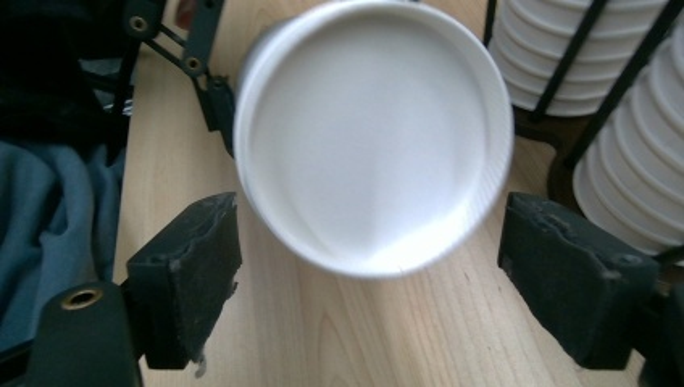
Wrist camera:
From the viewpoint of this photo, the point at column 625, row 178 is 156 millimetres away.
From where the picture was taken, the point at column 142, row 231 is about 235 millimetres away.
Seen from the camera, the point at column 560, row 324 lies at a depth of 72 millimetres.
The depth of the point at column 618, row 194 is 163 millimetres.
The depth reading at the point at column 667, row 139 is 133 millimetres.
